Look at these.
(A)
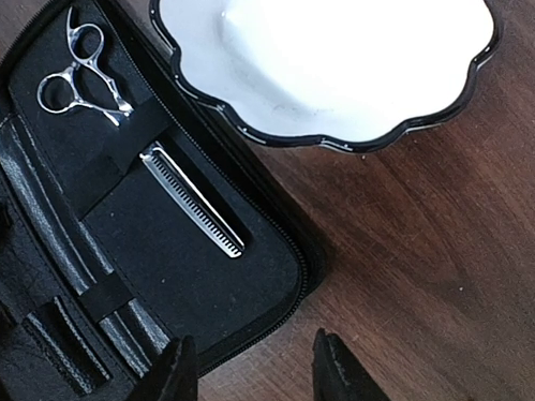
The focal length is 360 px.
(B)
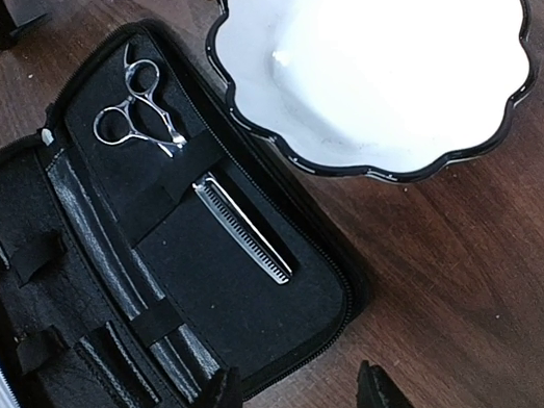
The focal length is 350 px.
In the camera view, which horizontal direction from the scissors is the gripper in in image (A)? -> Right
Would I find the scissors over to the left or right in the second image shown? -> Left
